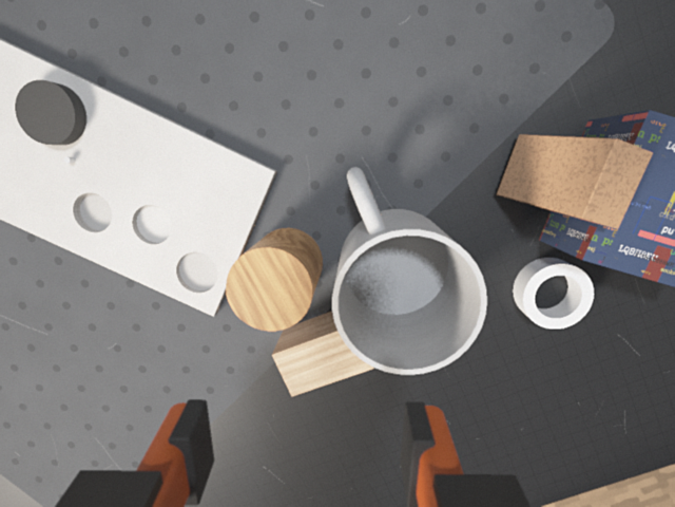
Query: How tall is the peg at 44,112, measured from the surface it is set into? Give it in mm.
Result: Approximately 12 millimeters.
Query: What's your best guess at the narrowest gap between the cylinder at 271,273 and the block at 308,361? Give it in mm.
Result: Approximately 23 millimeters.
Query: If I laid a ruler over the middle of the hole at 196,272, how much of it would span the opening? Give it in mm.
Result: Approximately 32 millimeters.
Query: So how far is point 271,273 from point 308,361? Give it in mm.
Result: Approximately 76 millimeters.
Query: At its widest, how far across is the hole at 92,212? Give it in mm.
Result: Approximately 29 millimeters.
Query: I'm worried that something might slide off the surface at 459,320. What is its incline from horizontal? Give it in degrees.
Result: Approximately 90°.
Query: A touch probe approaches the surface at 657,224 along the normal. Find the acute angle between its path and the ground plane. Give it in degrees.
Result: Approximately 90°.
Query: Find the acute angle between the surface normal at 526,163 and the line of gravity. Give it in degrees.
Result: Approximately 73°.
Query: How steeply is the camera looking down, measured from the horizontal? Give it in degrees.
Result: Approximately 76°.
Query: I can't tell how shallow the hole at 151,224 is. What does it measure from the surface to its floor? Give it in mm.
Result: Approximately 6 millimeters.
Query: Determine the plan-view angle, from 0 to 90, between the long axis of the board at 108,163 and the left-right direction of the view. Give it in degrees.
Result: Approximately 25°.
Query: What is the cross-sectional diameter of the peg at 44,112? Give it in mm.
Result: Approximately 41 millimeters.
